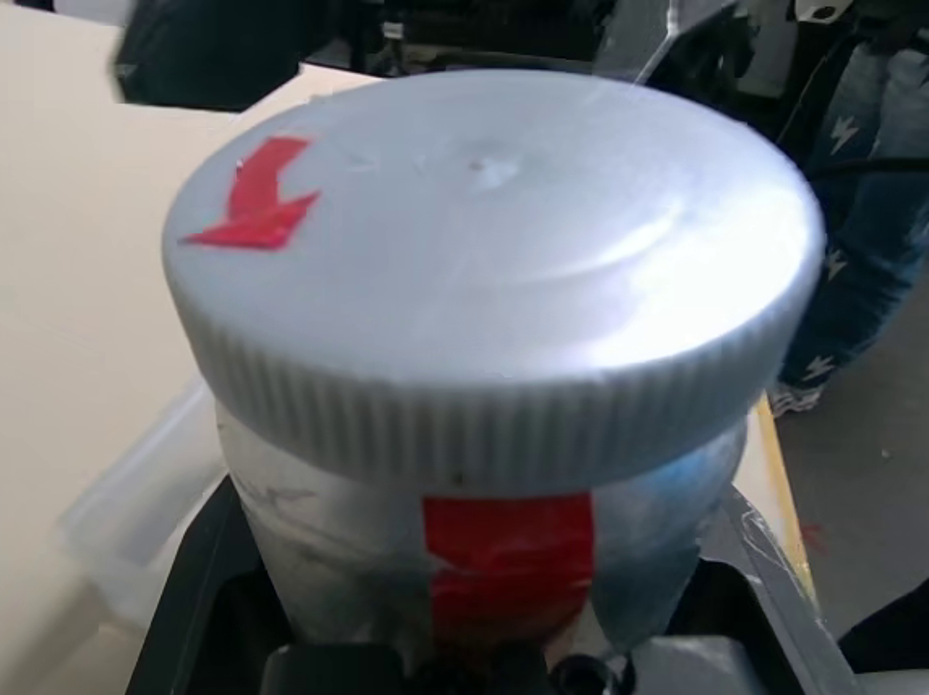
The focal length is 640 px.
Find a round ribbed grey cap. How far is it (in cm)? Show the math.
Location: (492, 268)
Opposite edges: (169, 282), (813, 282)
Span in pixels = 813 - 169 = 644 px
Actual span: about 5.7 cm
Depth = focal length * actual span / span in pixels = 640 * 5.7 / 644 = 5.7 cm
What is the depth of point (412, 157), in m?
0.069
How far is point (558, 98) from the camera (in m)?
0.077
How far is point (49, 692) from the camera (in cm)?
18.6
